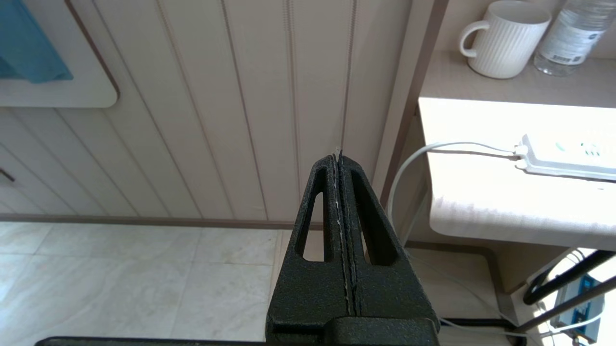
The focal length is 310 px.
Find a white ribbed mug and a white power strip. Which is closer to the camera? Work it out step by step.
White ribbed mug: pixel (512, 27), depth ≈ 42.7 cm
White power strip: pixel (561, 155), depth ≈ 35.2 cm
Depths: 35.2 < 42.7
Answer: white power strip
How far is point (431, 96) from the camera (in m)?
0.462
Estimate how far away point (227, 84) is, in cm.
64.5
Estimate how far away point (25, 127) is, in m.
0.763
